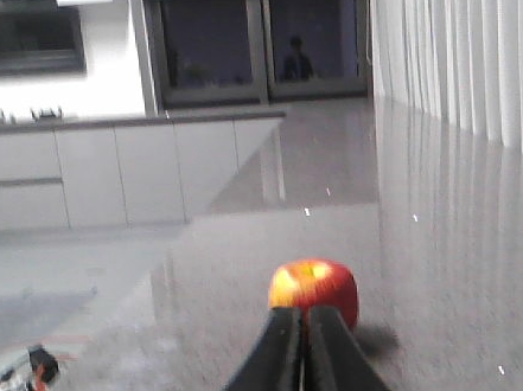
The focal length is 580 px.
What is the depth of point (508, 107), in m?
1.44
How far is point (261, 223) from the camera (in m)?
0.89
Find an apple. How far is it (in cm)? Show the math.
Pixel: (316, 287)
Endpoints: (272, 278), (358, 298)
Size in pixels = √((358 - 272)² + (298 - 278)²) = 88 px
Actual size ≈ 7.0 cm
Distance from the camera = focal length · actual size / size in pixels = 580 · 7.0 / 88 = 46.1 cm
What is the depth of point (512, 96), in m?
1.42
